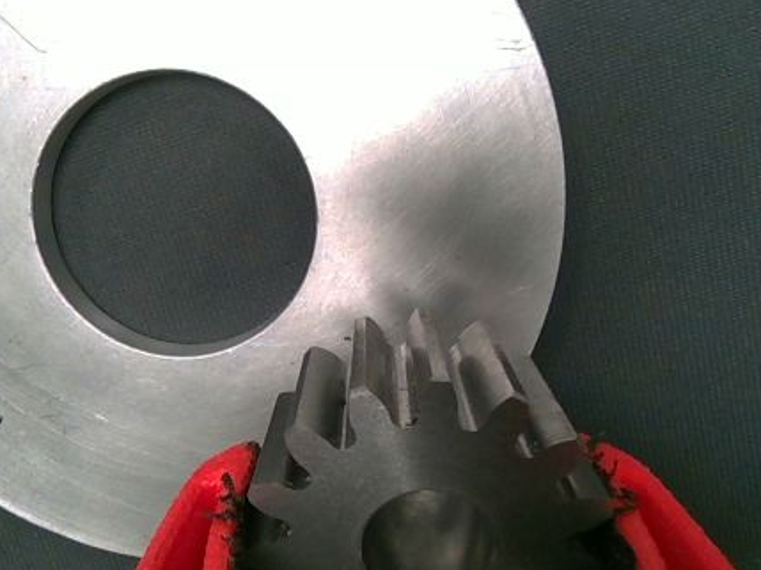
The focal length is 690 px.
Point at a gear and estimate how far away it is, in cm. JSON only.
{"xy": [426, 487], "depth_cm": 7.5}
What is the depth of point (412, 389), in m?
0.078
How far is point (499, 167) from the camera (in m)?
0.117
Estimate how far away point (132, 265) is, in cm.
12.8
